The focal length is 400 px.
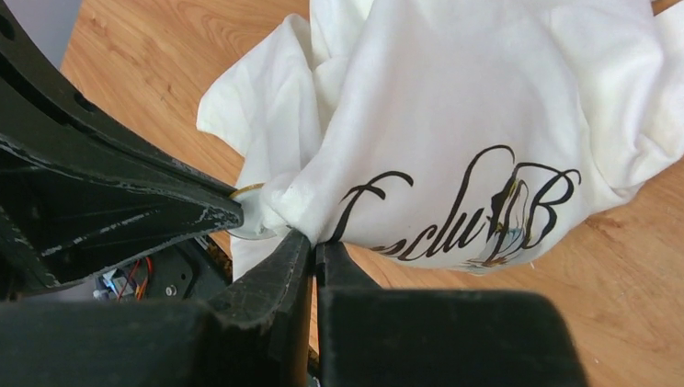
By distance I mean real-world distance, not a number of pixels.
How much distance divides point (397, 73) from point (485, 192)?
2.55 inches

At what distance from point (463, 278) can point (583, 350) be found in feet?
0.247

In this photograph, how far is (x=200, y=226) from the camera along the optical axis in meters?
0.179

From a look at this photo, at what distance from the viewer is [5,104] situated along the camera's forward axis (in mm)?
108

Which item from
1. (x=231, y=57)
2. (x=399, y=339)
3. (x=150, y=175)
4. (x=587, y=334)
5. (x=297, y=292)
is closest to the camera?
(x=399, y=339)

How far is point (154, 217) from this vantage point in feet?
0.543

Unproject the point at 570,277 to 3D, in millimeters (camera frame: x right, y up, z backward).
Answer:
(133, -49, -234)

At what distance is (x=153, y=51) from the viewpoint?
0.416 metres

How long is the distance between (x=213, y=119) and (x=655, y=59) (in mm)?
305

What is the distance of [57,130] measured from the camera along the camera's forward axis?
4.85 inches

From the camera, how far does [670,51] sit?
196 mm

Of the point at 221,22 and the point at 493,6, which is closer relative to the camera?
the point at 493,6

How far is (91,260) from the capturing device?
163 millimetres

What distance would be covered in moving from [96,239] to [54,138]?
0.182 ft

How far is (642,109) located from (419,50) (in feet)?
0.398

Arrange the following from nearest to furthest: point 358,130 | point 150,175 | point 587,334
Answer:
point 358,130 < point 150,175 < point 587,334

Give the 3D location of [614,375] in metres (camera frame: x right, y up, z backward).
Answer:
(0.152, -0.101, -0.225)

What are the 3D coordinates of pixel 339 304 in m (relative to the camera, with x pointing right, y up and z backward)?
(0.000, -0.009, -0.034)

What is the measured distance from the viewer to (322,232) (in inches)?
4.99

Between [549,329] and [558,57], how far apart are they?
0.195 m

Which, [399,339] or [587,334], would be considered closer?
[399,339]

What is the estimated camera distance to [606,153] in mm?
199
